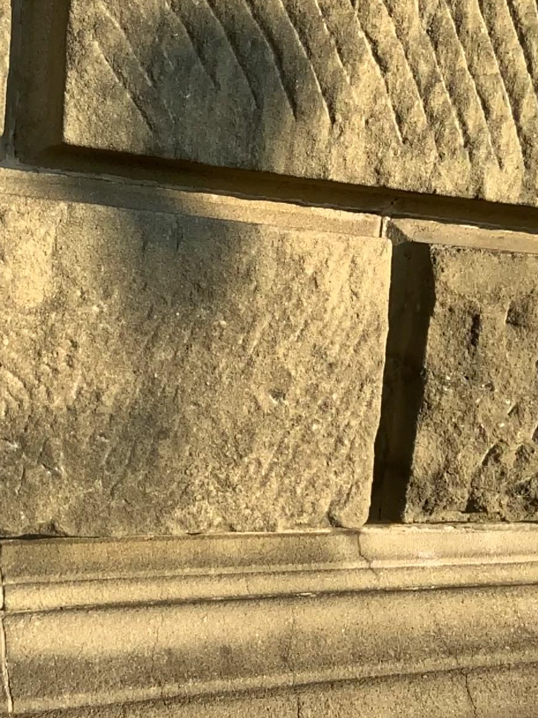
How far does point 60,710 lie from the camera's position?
1231mm

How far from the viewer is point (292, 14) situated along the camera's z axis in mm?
1317

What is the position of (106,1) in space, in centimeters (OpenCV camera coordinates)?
(-20, -44, 121)

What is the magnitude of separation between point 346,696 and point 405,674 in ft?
0.40

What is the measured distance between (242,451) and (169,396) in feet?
0.46

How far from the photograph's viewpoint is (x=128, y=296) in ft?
4.22

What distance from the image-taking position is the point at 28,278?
1227 mm

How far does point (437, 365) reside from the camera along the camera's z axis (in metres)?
1.51

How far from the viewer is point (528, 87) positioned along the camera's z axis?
1499 millimetres

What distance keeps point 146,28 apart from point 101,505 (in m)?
0.62

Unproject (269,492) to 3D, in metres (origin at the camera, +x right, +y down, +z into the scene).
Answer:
(0.00, 0.19, 1.40)

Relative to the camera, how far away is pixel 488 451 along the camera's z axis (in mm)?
1581

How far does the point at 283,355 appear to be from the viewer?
1.39 m

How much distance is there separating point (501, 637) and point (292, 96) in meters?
0.92

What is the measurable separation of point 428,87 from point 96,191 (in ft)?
1.66

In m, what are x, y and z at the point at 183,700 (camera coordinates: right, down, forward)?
(-0.12, 0.47, 1.30)

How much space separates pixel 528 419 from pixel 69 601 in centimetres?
79

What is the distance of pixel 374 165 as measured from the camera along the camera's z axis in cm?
141
